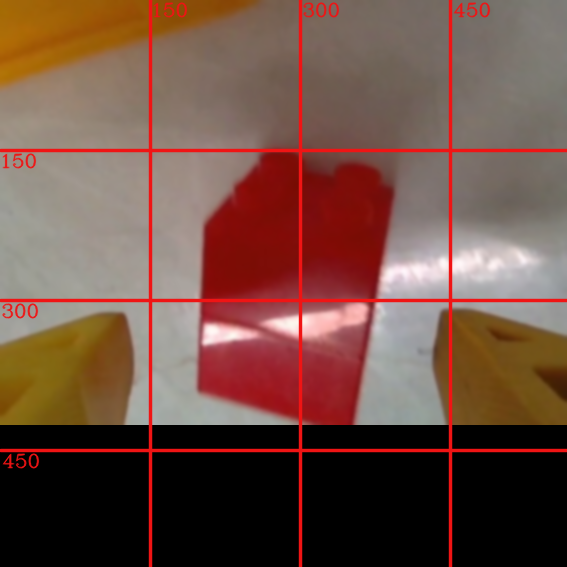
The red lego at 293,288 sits 10 mm from the gripper's fingertips.
